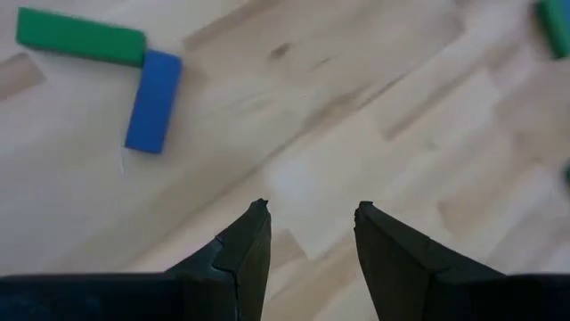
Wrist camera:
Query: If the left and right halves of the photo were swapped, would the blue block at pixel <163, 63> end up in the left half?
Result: no
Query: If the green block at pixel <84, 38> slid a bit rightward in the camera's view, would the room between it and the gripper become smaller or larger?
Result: smaller
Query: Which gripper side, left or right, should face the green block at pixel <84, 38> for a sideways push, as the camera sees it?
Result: left
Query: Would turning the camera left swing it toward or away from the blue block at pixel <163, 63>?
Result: toward
